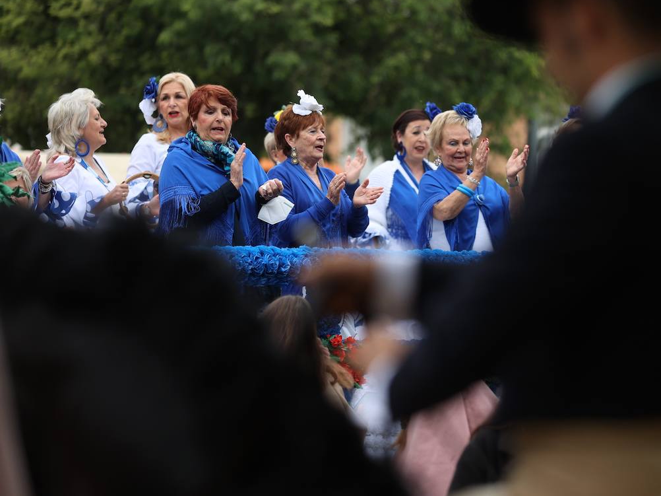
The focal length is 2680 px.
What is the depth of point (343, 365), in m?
13.508
